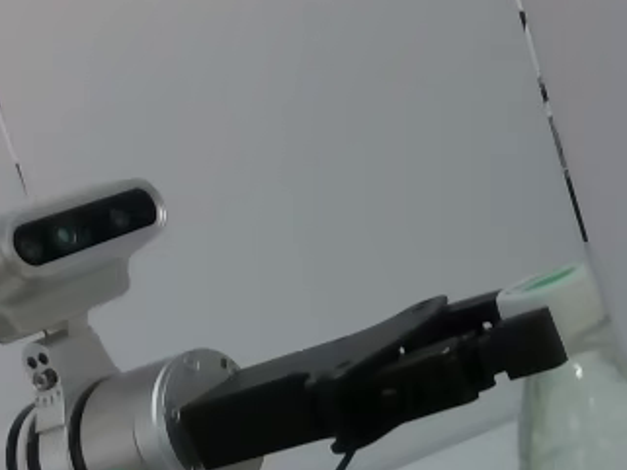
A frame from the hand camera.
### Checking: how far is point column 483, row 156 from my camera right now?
Estimated at 37.2 in.

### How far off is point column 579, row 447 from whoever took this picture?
The depth is 14.4 in.

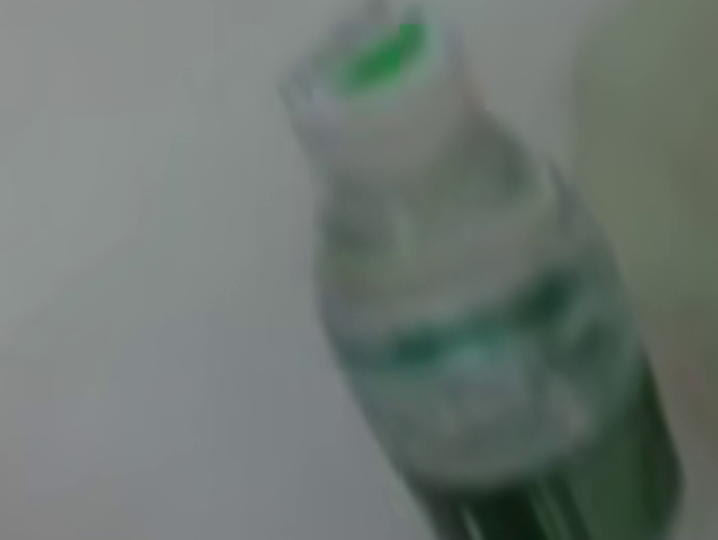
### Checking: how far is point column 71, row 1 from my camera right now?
Estimated at 24.6 in.

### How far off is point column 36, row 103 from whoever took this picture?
The depth is 23.2 in.

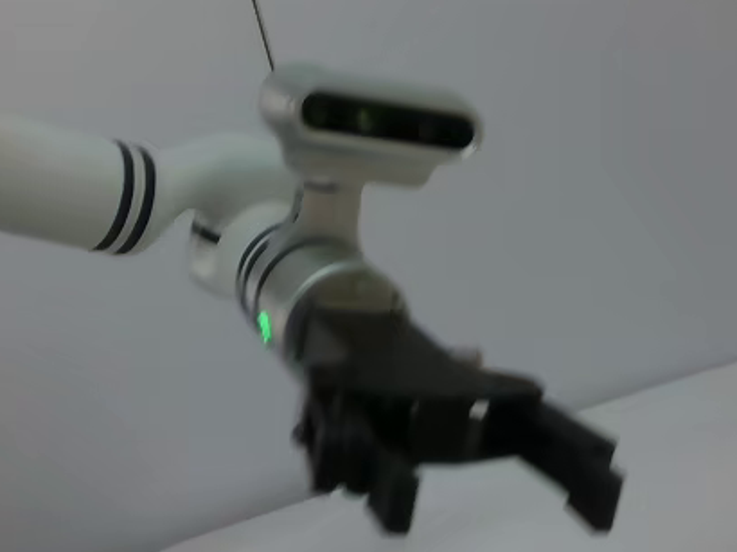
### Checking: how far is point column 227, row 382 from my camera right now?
Estimated at 34.8 in.

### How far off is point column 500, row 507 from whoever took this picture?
The depth is 28.9 in.

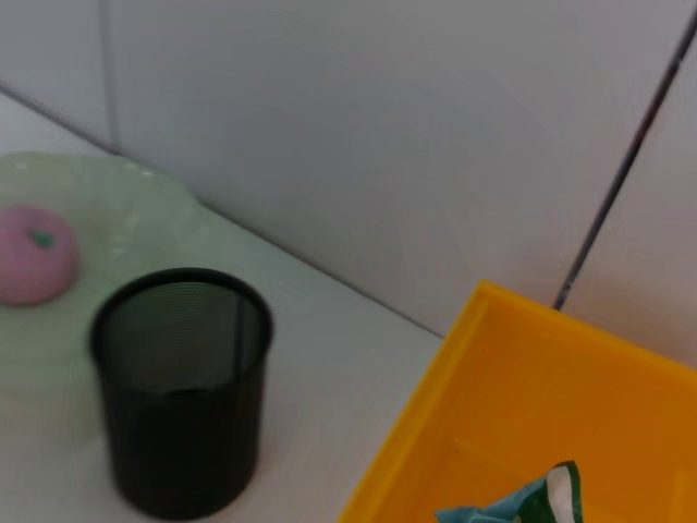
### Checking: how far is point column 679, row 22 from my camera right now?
Estimated at 11.0 in.

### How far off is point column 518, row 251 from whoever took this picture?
The depth is 15.2 in.

